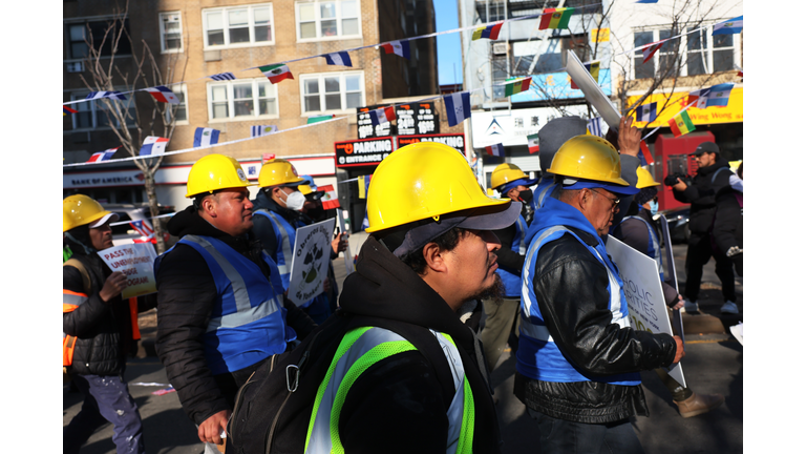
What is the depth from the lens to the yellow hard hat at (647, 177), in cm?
480.5
